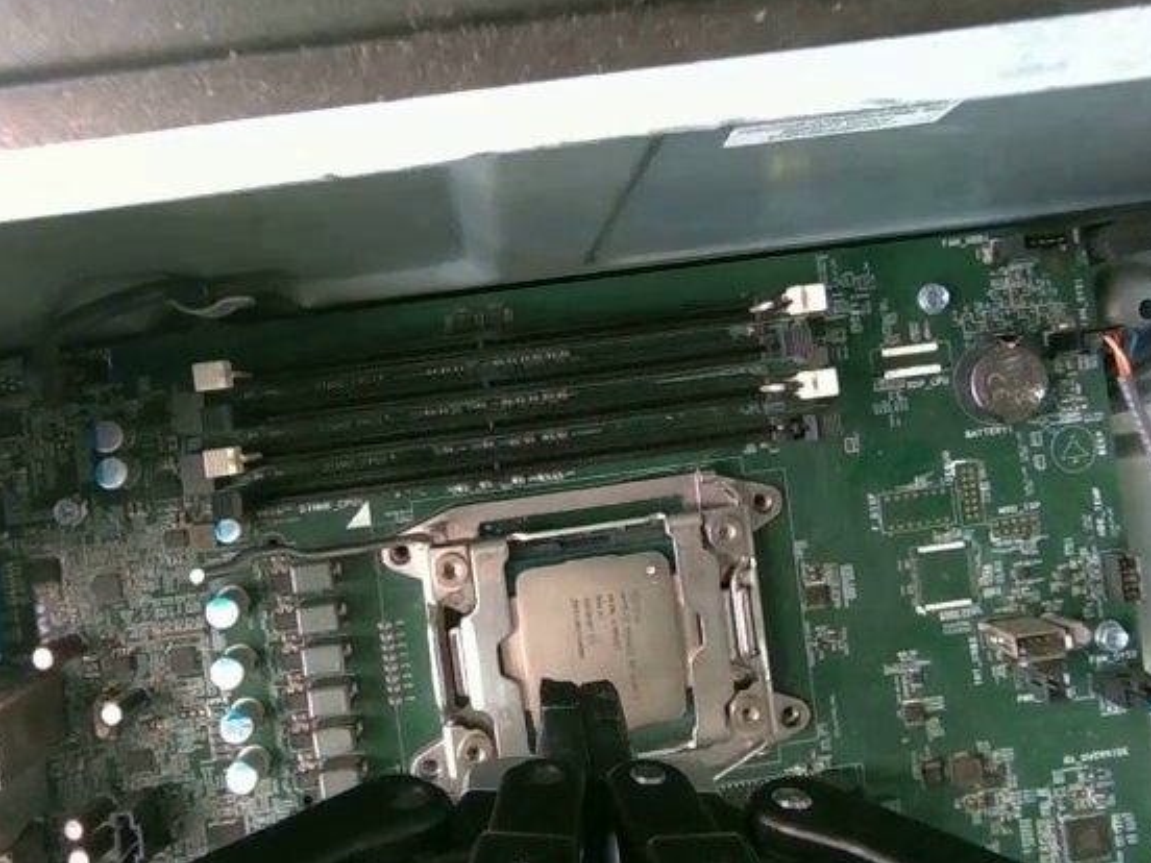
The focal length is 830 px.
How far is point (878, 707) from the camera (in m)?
0.213
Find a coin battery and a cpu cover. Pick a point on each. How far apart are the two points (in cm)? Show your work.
Coin battery: pixel (1008, 380), depth ≈ 20.9 cm
Cpu cover: pixel (732, 553), depth ≈ 20.8 cm
Gap in the image plane ≈ 8.4 cm
Depth gap = 20.9 − 20.8 = 0.1 cm
Total distance = √(gap in the image plane² + depth gap²) = √(8.4² + 0.1²) = 8.4 cm
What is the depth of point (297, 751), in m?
0.208
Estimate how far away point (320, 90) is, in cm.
6.3
